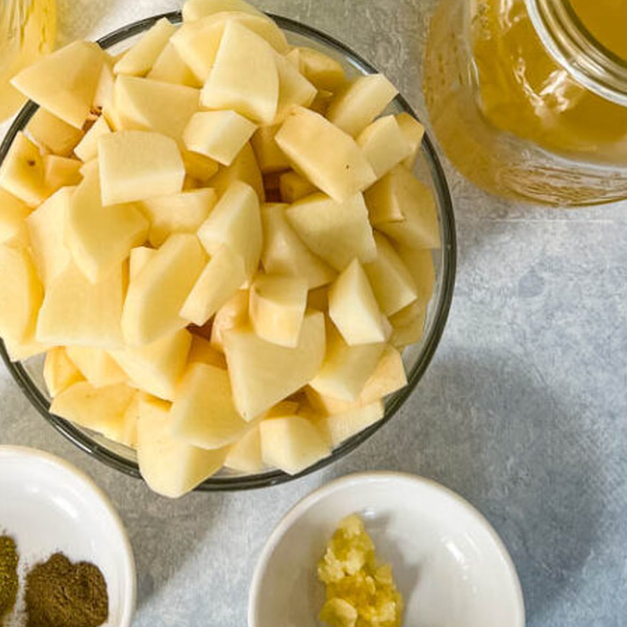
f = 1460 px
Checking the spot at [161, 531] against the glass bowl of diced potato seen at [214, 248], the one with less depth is the glass bowl of diced potato seen at [214, 248].
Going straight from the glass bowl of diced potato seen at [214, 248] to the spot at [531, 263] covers seven inches.
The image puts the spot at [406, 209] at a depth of seventeen inches.
